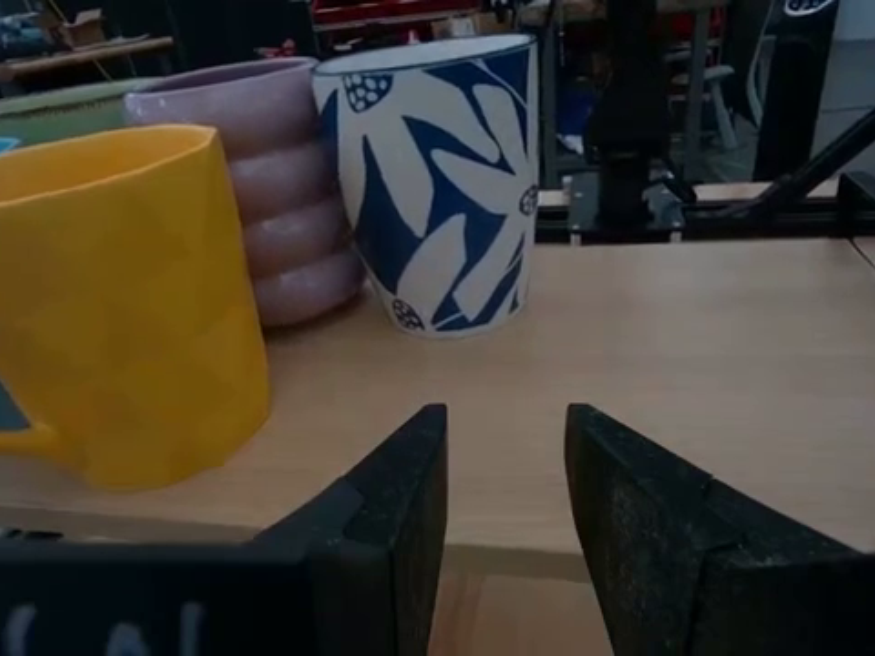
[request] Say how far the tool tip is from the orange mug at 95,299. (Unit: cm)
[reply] 11.9 cm
